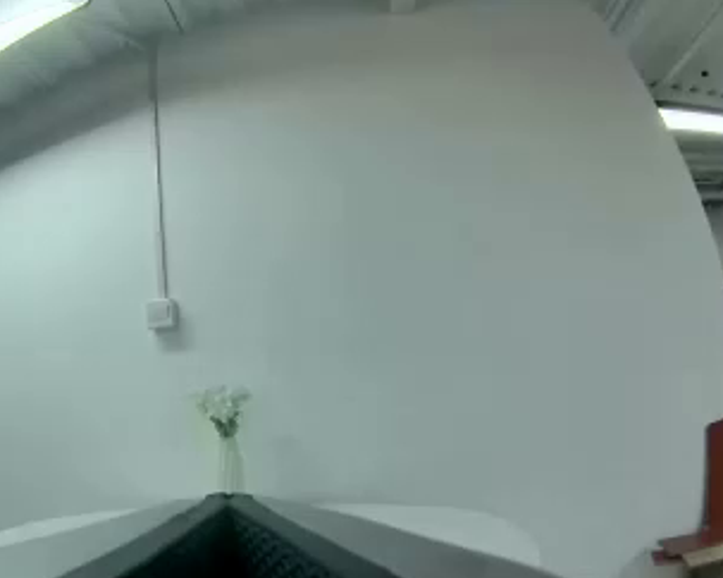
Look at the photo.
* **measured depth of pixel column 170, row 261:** 0.94 metres
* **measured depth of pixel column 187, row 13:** 1.08 metres
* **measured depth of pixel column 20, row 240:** 0.93 metres
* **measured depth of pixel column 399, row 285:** 0.95 metres
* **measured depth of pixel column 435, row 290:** 0.95 metres
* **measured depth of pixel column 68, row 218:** 0.96 metres
